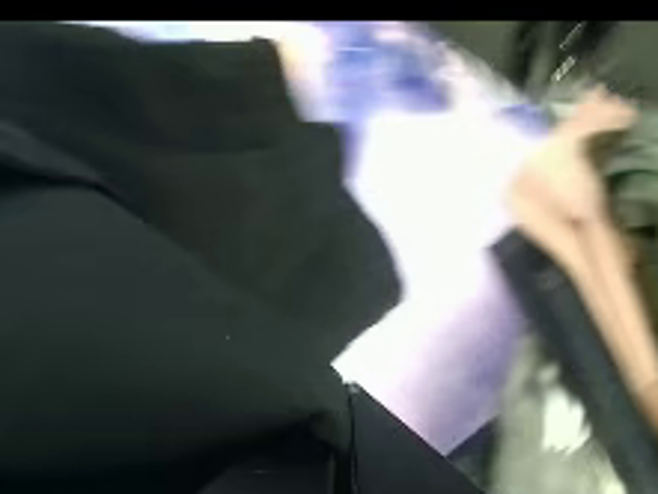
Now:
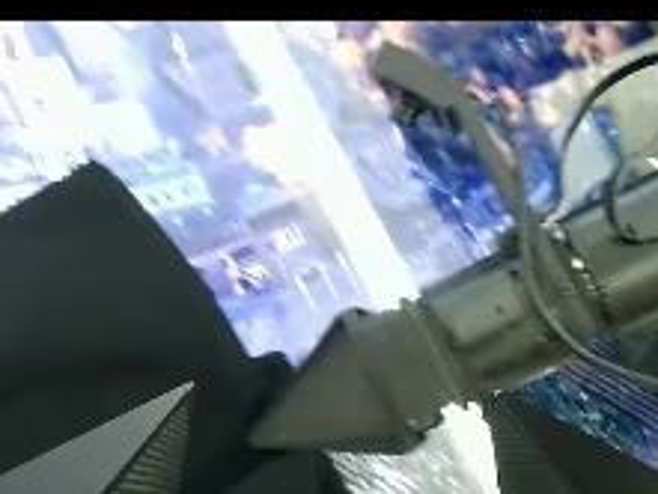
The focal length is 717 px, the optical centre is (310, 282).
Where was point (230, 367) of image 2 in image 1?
[214, 186]
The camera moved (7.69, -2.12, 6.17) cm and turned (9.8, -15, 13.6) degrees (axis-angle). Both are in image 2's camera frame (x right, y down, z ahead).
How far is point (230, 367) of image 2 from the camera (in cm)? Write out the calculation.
Match in image 1: (214, 186)
Lens distortion: small
With the camera's turn undone = (214, 186) rotated by (-9.8, 15, -13.6) degrees = (396, 312)
Disparity in x = 396 - 230 = 166 px
Pixels from centre = 396 - 310 = 86 px
Depth = (focal length · move right - pixels from centre · move ahead) / disparity = (717 · 7.69 - 86 · 6.17) / 166 = (5513.73 - 530.62) / 166 = 4983.11 / 166 = 30.0 cm
